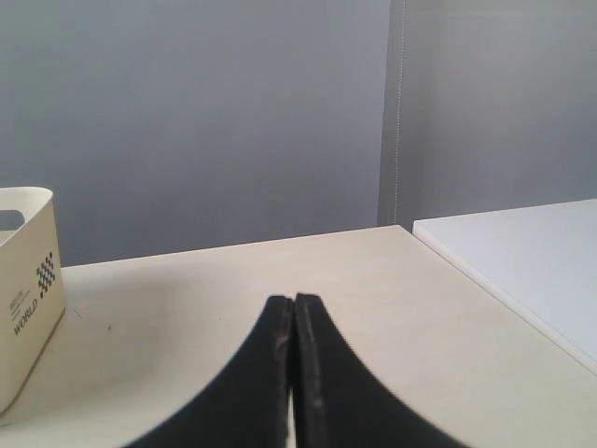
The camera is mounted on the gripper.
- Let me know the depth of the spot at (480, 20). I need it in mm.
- 1021 mm.
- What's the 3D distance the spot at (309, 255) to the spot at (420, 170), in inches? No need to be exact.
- 22 in.
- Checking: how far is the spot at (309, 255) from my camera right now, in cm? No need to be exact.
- 67 cm.
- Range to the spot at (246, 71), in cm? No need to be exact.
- 92 cm.
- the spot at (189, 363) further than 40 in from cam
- No.
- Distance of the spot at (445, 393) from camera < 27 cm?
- No.
